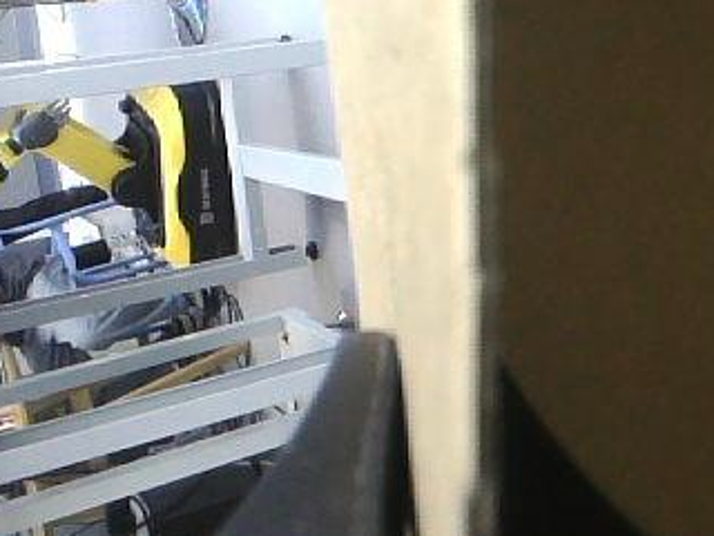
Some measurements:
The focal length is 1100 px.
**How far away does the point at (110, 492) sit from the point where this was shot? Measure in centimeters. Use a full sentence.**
Along the camera's viewing axis, the point at (110, 492) is 198.9 cm out.

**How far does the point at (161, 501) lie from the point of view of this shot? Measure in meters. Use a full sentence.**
The point at (161, 501) is at a depth of 2.404 m.

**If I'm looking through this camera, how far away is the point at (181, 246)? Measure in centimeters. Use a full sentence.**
From the lens, the point at (181, 246) is about 344.3 cm away.

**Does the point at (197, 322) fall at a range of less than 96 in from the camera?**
No.

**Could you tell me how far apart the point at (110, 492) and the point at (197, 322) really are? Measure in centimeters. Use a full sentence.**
The direct distance between the point at (110, 492) and the point at (197, 322) works out to 130.7 cm.

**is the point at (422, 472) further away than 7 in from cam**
No.

